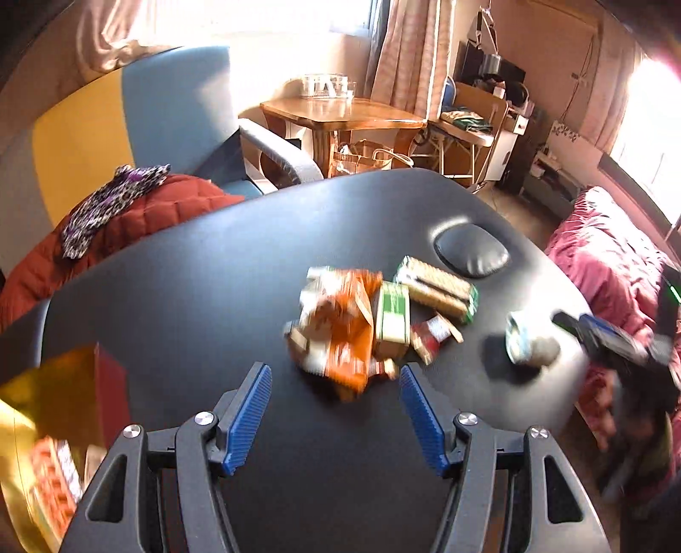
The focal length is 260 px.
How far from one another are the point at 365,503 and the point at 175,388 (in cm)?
20.2

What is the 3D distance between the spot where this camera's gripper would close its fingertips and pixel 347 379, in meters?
0.079

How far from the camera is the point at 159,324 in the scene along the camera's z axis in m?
0.250

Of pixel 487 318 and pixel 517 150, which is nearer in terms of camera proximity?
pixel 487 318

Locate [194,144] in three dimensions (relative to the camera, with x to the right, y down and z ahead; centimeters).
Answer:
(-45.8, -49.6, 65.8)

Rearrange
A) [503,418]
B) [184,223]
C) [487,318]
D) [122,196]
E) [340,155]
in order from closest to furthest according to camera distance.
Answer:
[503,418], [487,318], [184,223], [122,196], [340,155]

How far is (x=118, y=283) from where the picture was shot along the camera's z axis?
0.278 m

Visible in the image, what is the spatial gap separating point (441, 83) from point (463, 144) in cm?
58.3

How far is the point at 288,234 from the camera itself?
0.357 m

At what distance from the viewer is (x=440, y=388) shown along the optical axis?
0.765ft

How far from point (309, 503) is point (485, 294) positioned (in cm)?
32.6

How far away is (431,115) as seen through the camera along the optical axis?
1132mm

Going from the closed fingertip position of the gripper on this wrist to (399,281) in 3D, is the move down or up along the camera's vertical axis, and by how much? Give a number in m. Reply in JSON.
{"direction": "up", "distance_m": 0.052}

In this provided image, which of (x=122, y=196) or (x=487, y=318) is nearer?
(x=487, y=318)

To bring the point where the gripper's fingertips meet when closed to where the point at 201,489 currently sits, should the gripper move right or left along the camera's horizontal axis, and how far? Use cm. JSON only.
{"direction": "left", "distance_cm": 3.3}

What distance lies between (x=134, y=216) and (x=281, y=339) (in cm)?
44.4

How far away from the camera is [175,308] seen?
10.45 inches

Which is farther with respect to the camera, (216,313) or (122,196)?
(122,196)

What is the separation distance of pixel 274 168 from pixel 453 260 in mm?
1085

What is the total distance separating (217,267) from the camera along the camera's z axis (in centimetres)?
30.8

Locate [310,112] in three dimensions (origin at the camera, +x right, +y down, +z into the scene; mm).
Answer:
(-89, -656, 758)

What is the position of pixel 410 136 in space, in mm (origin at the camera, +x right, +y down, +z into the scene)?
(322, -681, 928)

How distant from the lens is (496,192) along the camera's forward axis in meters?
1.748

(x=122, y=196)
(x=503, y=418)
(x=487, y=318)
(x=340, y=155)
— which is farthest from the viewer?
(x=340, y=155)

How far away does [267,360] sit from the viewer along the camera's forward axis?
0.788ft

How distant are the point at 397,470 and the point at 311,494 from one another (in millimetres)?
75

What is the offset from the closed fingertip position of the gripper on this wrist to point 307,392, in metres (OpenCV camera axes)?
(-0.025, 0.052, 0.093)
